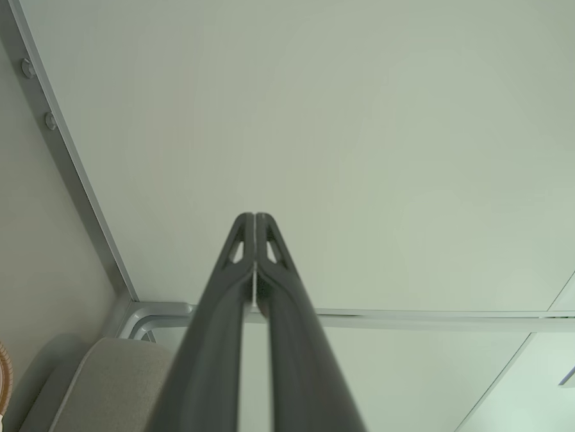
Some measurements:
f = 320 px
The distance from the camera to the point at (x=474, y=352) is 100.8 cm.
The extra depth of the point at (x=272, y=160) over the point at (x=377, y=13) is 15.5 cm.
Of the point at (x=132, y=389) and the point at (x=485, y=416), the one farther from the camera is the point at (x=485, y=416).
From where the picture was taken, the point at (x=477, y=82) is about 52.4 cm away.
In this image, the depth of the point at (x=316, y=58) is roughly 50.7 cm.
The point at (x=485, y=416) and the point at (x=474, y=352) are 42.7 cm apart.
